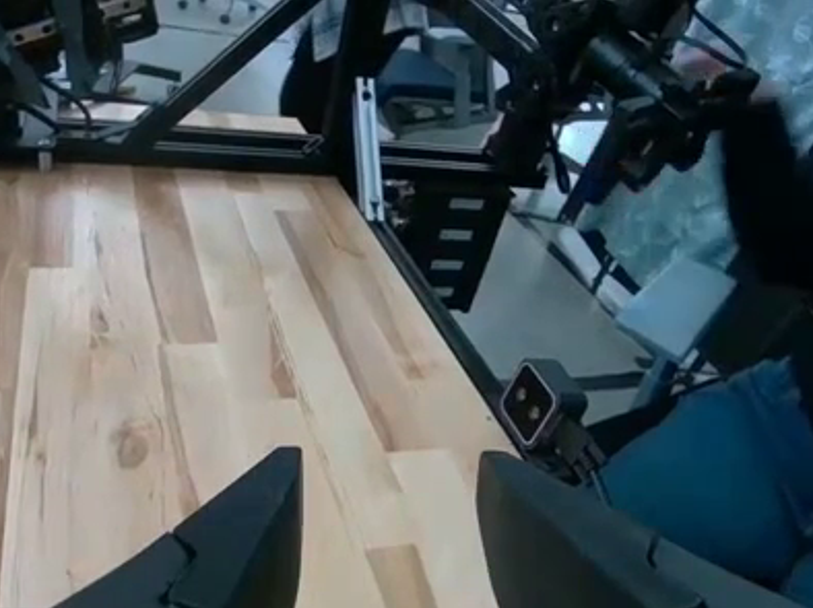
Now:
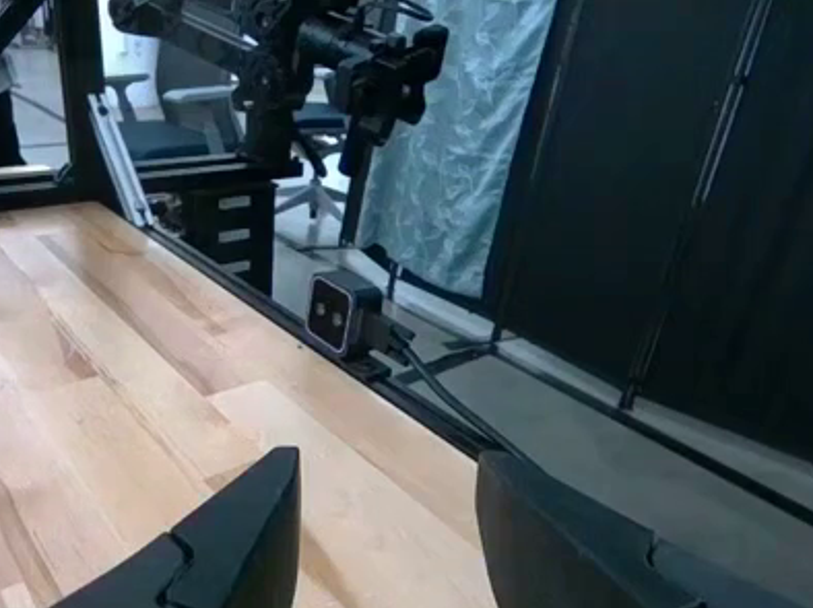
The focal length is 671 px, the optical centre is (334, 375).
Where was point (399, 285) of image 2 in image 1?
[607, 280]
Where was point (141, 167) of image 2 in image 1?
[385, 150]
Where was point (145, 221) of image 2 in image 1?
[375, 216]
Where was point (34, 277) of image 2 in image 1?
[263, 261]
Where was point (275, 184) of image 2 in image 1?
[512, 192]
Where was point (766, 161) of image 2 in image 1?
out of view
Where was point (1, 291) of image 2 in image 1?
[232, 271]
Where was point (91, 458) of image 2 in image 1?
hidden
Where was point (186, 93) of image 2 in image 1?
[449, 34]
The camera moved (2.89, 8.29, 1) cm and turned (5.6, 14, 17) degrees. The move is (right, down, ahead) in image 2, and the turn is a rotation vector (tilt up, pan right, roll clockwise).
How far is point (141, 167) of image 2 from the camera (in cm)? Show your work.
Same point in image 1: (385, 150)
Lens distortion: small
With the camera's turn undone = (385, 150) rotated by (-5.6, -14, -17) degrees = (164, 235)
Shift in y = 235 - 167 = 68 px
Pixels from centre = 235 - 375 = -140 px
Depth = (focal length × move down - pixels from centre × move ahead) / shift = (671 × 8.29 - (-140) × 1) / 68 = (5562.59 - (-140)) / 68 = 5702.59 / 68 = 83.9 cm
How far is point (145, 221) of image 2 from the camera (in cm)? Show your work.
Same point in image 1: (375, 216)
Lens distortion: small
With the camera's turn undone = (375, 216) rotated by (-5.6, -14, -17) degrees = (173, 300)
Shift in y = 300 - 221 = 79 px
Pixels from centre = 300 - 375 = -75 px
Depth = (focal length × move down - pixels from centre × move ahead) / shift = (671 × 8.29 - (-75) × 1) / 79 = (5562.59 - (-75)) / 79 = 5637.59 / 79 = 71.4 cm
